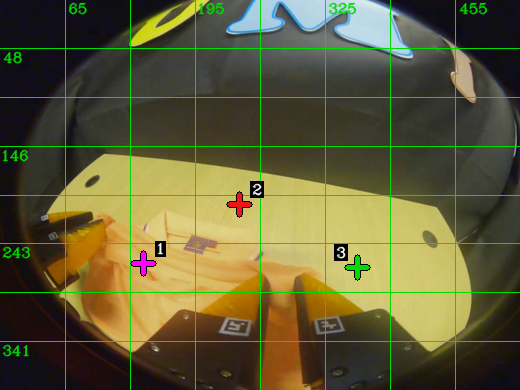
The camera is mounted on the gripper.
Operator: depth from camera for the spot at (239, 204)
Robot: 27.9 centimetres
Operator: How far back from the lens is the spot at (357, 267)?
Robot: 19.1 centimetres
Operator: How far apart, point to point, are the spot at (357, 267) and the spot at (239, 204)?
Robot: 21.1 centimetres
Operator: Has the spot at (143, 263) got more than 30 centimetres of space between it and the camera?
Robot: no
